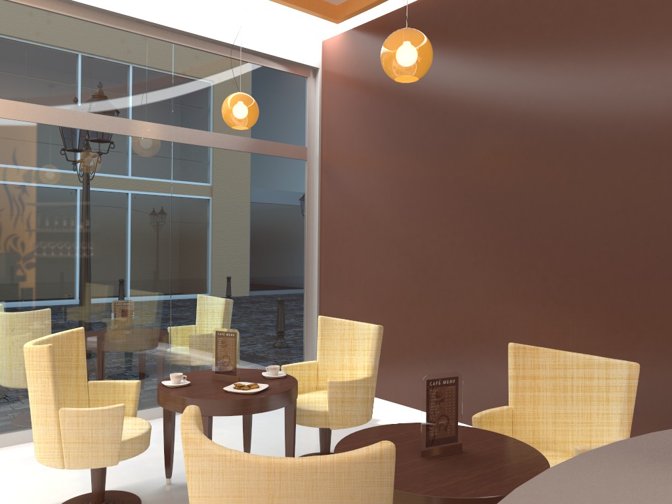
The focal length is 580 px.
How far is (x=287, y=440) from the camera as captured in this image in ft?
11.8

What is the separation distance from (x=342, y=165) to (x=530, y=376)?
3414 millimetres

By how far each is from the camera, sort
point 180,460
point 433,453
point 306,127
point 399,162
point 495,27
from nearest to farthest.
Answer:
point 433,453
point 180,460
point 495,27
point 399,162
point 306,127

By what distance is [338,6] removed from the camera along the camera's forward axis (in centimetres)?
586

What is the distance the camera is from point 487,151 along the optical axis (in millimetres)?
4643

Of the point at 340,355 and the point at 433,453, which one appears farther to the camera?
the point at 340,355

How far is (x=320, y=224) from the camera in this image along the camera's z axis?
249 inches

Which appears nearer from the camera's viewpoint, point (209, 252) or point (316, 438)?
point (316, 438)

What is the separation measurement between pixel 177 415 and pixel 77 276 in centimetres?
156

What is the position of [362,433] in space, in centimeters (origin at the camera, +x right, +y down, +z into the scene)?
(12, 84, 268)

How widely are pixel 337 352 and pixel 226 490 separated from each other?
9.62 feet

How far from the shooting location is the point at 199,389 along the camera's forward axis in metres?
3.49

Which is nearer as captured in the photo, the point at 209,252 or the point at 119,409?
the point at 119,409

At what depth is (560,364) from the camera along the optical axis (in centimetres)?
315

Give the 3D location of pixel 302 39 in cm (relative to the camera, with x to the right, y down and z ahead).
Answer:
(-35, -225, 615)

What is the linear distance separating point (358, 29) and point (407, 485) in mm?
4885

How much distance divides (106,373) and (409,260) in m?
2.81

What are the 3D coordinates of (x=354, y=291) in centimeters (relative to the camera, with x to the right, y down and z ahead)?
(19, 40, 589)

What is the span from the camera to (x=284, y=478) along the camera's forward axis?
1462mm

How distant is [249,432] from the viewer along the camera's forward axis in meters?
4.07

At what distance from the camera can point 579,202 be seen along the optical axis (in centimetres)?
396

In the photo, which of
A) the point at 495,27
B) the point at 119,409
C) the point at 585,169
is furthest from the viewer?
the point at 495,27

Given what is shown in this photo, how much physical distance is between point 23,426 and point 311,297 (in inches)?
116
